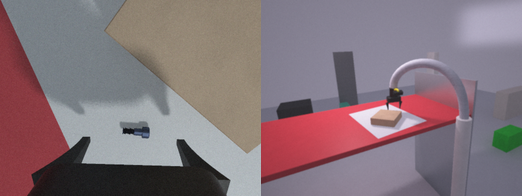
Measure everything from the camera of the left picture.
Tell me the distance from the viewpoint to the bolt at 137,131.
That's 6.8 inches.
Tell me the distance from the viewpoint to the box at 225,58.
That's 4.3 inches.
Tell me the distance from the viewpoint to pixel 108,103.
That's 6.8 inches.
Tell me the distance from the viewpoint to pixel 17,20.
That's 5.8 inches.
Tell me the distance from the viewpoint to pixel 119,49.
That's 6.0 inches.
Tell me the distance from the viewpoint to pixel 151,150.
That's 7.5 inches.
